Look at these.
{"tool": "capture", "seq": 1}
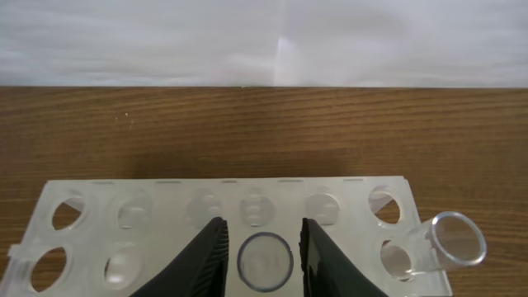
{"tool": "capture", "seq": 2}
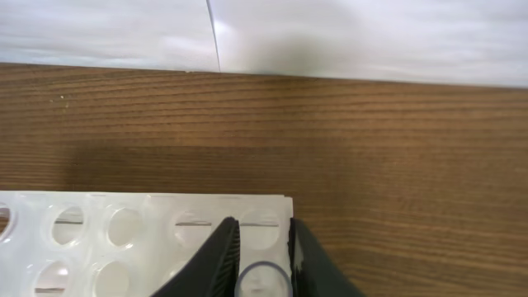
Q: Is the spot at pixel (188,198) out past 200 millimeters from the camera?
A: No
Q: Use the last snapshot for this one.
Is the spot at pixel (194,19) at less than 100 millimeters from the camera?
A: No
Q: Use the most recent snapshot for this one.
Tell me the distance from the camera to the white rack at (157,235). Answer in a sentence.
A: The distance between the lens and the white rack at (157,235) is 125 millimeters.
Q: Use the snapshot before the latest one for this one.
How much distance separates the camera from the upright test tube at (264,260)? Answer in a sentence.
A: The camera sees the upright test tube at (264,260) at a depth of 124 millimeters.
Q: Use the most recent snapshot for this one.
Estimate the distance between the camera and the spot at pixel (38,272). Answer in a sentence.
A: The camera sees the spot at pixel (38,272) at a depth of 119 millimeters.
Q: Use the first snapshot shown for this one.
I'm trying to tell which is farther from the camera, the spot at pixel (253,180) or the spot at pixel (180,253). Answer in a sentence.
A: Out of the spot at pixel (253,180) and the spot at pixel (180,253), the one further from the camera is the spot at pixel (253,180).
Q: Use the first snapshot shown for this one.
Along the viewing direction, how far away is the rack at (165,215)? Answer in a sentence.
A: Relative to the camera, the rack at (165,215) sits at a depth of 128 millimeters.
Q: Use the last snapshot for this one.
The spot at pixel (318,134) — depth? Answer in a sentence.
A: Seen from the camera, the spot at pixel (318,134) lies at a depth of 244 millimeters.
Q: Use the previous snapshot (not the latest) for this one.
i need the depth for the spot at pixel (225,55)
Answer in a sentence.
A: The camera sees the spot at pixel (225,55) at a depth of 254 millimeters.
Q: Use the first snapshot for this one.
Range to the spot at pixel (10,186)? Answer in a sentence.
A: Relative to the camera, the spot at pixel (10,186) sits at a depth of 226 millimeters.
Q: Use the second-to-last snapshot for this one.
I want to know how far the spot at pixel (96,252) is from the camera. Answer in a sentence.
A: The camera depth at the spot at pixel (96,252) is 120 millimeters.
